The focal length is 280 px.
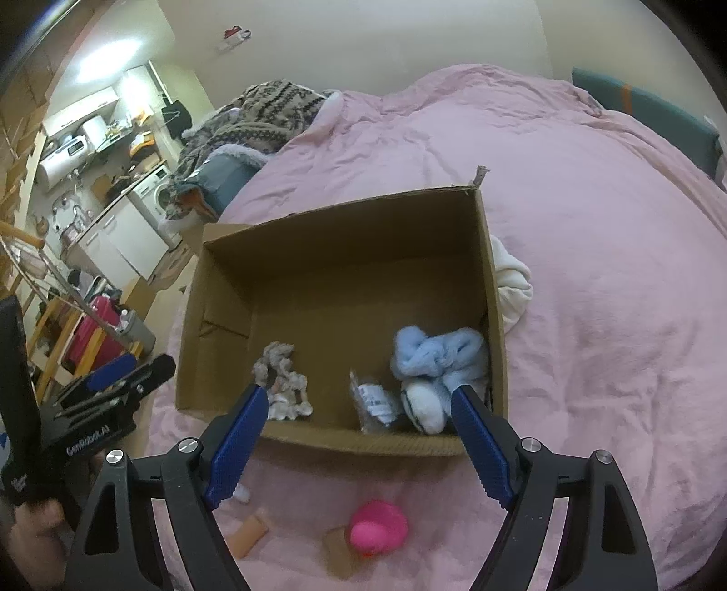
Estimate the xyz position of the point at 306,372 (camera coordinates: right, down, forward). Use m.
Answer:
(-0.059, 0.062, 0.295)

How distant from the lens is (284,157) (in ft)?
2.267

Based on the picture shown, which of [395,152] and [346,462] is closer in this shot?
[346,462]

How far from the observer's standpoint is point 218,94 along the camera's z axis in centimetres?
118.2

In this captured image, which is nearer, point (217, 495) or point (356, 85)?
point (217, 495)

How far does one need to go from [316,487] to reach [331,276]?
22.8 centimetres

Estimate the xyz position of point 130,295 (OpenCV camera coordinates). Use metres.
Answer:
(-1.764, -0.152, 1.592)

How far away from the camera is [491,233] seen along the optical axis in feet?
1.156

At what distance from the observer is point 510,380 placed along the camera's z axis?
23.3 centimetres

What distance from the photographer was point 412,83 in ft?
3.828

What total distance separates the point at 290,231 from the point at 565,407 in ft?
1.025

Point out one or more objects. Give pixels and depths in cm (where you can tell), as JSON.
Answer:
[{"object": "open cardboard box", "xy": [346, 227], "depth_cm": 24.6}, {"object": "clear plastic packet", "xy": [373, 405]}, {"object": "fluffy blue scrunchie", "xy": [432, 355], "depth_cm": 20.1}, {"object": "white cloth", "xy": [511, 282], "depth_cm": 25.9}, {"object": "beige lace scrunchie", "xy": [277, 364]}]

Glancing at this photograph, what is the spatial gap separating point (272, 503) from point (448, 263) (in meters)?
0.305

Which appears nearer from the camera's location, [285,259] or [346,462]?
[346,462]

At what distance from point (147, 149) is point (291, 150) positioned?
272.9 cm

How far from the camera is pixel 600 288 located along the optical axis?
0.241 m

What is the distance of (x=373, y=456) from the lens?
0.751ft

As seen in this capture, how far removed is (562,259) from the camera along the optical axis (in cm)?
28.6
